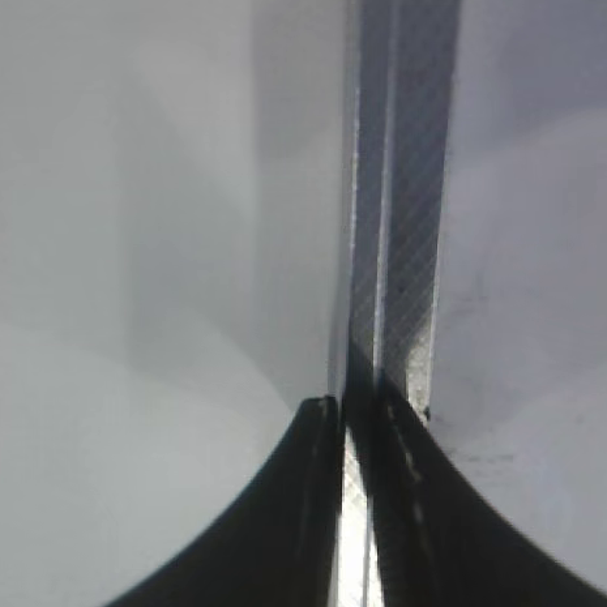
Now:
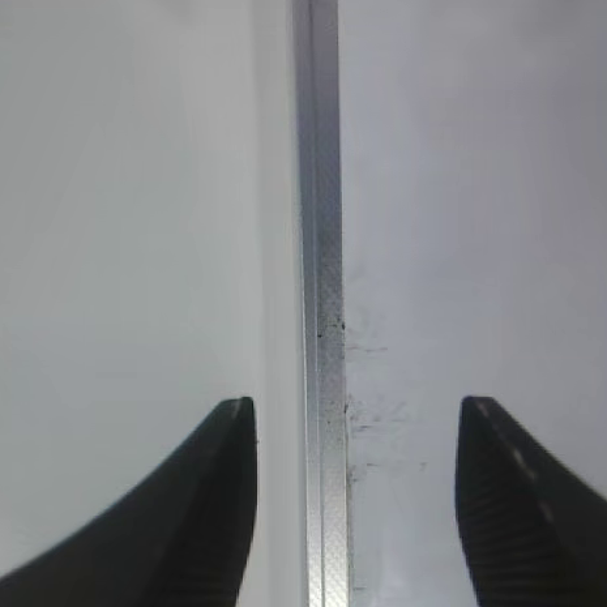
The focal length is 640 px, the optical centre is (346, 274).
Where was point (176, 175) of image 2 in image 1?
[40, 35]
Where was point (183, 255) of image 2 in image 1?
[68, 233]
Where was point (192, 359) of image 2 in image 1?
[98, 449]
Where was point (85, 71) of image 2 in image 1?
out of view
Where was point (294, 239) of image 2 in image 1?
[328, 209]
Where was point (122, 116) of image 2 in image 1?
out of view
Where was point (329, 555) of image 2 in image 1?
out of view
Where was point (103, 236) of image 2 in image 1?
out of view
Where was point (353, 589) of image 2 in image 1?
out of view
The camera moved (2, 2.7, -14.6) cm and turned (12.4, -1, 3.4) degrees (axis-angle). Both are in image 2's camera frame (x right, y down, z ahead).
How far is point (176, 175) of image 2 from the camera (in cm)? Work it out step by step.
In image 1: (40, 35)
Lens distortion: small
Without the rotation = (40, 35) rotated by (-12.4, 1, -3.4) degrees = (60, 201)
Disparity in x = 60 - 176 = -116 px
Pixels from centre = 60 - 346 = -286 px
Depth = (focal length * move right - pixels from centre * move ahead) / disparity = (640 * 2 - (-286) * (-14.6)) / (-116) = (1280 - 4175.6) / (-116) = -2895.6 / (-116) = 25.0 cm
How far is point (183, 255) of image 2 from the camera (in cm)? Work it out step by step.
In image 1: (68, 233)
Lens distortion: small
Without the rotation = (68, 233) rotated by (-12.4, 1, -3.4) degrees = (80, 388)
Disparity in y = 388 - 255 = 133 px
Pixels from centre = 388 - 274 = 114 px
Depth = (focal length * move down - pixels from centre * move ahead) / disparity = (640 * 2.7 - 114 * (-14.6)) / 133 = (1728 - (-1664.4)) / 133 = 3392.4 / 133 = 25.5 cm
